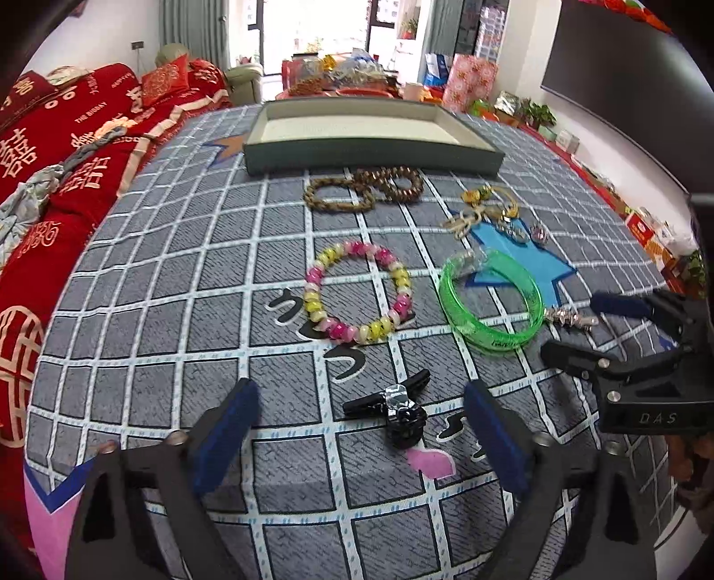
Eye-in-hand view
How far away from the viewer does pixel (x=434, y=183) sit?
9.9 inches
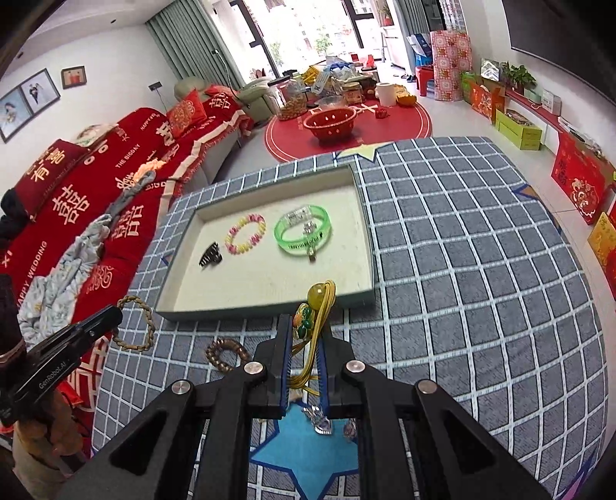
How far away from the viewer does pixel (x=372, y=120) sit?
28.6 inches
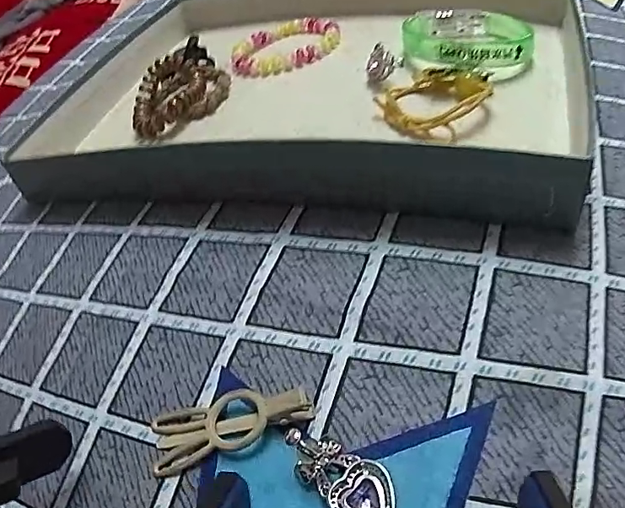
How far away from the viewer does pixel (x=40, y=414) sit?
6.8 inches
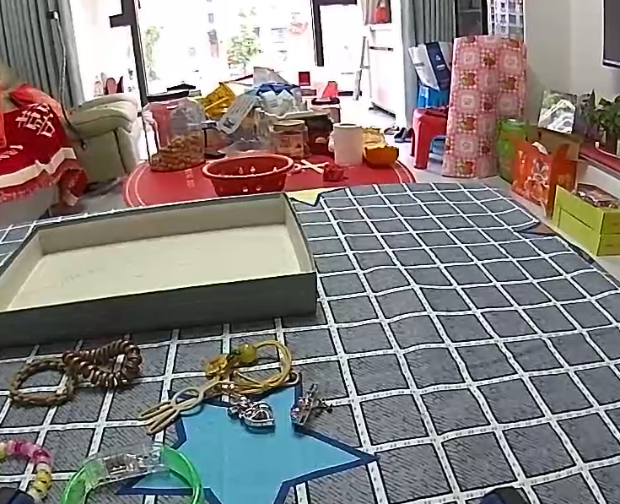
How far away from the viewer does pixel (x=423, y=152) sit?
115.7 inches
